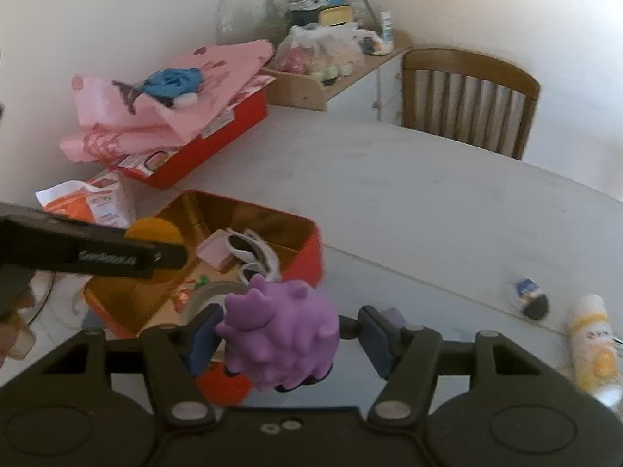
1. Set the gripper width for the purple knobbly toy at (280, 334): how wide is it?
0.044 m
